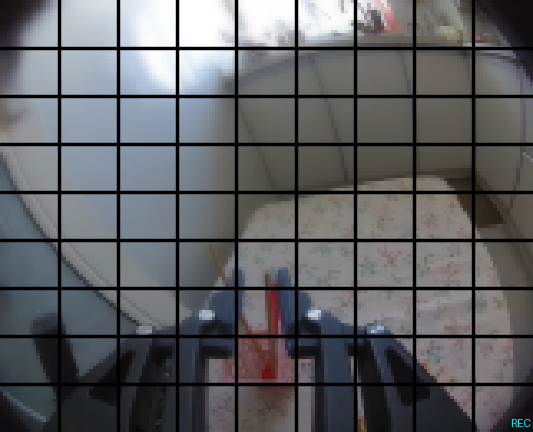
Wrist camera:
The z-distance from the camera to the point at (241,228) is eighty-one centimetres.
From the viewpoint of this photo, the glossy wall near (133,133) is forty centimetres away.
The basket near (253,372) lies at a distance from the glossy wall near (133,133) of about fifty-six centimetres.
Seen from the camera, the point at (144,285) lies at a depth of twenty-nine centimetres.
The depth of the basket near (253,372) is twenty-four centimetres.
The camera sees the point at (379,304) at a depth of twenty-nine centimetres.
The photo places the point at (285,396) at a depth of twenty-three centimetres.
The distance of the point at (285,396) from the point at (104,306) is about thirty-one centimetres.
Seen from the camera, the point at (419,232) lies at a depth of thirty-four centimetres.
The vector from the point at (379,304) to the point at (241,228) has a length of sixty-one centimetres.
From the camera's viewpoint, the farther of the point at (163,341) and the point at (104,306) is the point at (104,306).
